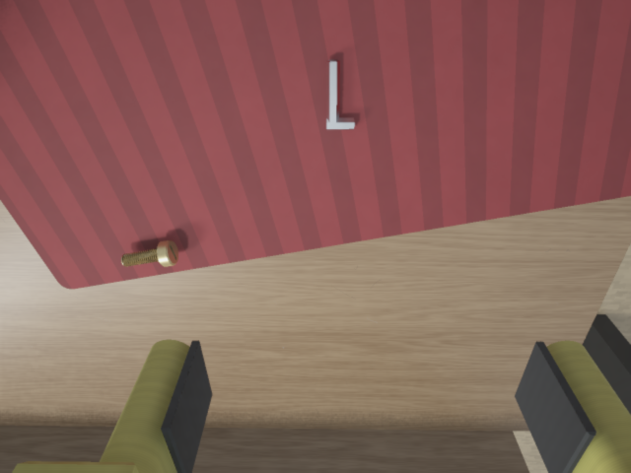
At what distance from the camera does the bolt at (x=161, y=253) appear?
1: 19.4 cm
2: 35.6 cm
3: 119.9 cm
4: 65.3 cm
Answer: 2
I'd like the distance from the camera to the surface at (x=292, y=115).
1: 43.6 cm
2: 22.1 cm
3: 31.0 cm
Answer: 3
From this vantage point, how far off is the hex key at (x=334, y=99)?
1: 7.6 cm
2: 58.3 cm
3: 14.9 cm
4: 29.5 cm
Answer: 4
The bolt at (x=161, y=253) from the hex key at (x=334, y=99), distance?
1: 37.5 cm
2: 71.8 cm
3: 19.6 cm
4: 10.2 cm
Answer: 3
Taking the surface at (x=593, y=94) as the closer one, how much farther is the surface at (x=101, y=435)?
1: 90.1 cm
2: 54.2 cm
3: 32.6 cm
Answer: 3
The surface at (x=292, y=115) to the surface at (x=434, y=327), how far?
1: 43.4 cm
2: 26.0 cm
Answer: 2
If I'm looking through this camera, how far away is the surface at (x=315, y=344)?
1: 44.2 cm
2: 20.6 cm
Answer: 1
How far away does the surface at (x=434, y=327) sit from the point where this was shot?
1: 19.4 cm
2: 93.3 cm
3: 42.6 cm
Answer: 3
